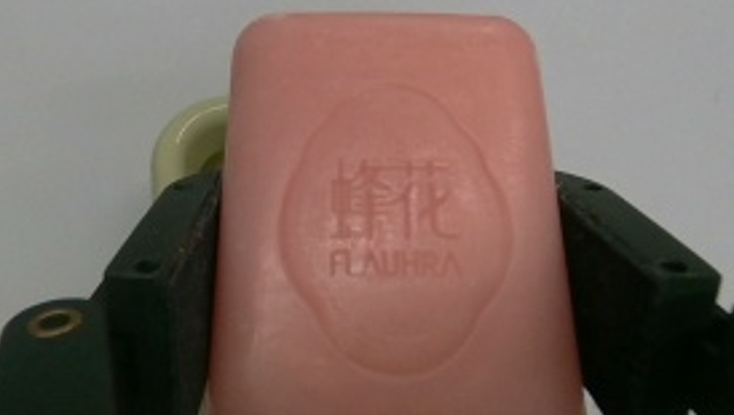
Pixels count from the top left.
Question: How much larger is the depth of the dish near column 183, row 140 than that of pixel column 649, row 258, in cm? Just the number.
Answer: 7.5

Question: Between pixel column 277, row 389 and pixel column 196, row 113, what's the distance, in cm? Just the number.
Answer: 9.7

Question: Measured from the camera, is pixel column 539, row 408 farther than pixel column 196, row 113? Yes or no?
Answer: no

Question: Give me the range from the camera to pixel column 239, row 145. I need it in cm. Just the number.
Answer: 8.3

